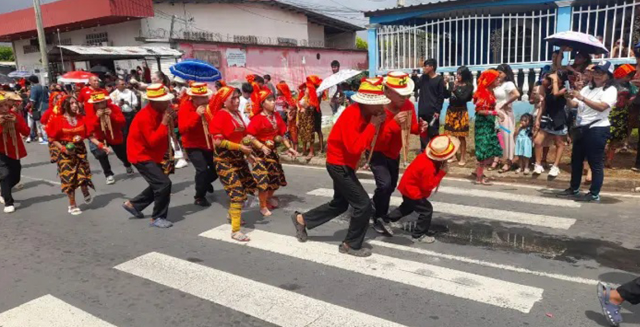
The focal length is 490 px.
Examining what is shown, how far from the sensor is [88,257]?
206 inches

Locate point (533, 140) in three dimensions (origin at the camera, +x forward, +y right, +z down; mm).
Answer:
(8109, 3524, -387)

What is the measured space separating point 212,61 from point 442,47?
15.2 meters

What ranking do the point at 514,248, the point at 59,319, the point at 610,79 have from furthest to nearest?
the point at 610,79 > the point at 514,248 > the point at 59,319

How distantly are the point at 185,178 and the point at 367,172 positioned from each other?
3.48 m

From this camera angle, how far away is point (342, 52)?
33.9 m

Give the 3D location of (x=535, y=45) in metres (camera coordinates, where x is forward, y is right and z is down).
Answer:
(12.09, 5.32, -2.92)

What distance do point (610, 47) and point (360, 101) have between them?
9403mm

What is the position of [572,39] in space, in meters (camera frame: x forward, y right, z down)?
(7.75, 3.98, -1.97)

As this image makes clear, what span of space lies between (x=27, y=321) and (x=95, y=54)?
51.8 feet

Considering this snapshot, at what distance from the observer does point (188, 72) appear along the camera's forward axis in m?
9.38

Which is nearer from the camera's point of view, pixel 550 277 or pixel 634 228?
pixel 550 277

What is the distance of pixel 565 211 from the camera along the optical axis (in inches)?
245

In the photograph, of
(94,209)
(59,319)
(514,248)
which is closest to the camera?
(59,319)

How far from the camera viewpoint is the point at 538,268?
446 centimetres

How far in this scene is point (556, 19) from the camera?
11.3 metres

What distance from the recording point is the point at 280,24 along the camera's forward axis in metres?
32.7

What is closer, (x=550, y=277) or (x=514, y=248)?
(x=550, y=277)

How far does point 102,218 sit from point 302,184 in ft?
10.6

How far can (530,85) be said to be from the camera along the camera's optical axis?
1158cm

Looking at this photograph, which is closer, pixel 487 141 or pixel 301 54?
pixel 487 141

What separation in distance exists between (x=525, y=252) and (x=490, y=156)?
322cm

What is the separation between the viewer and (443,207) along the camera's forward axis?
21.8ft
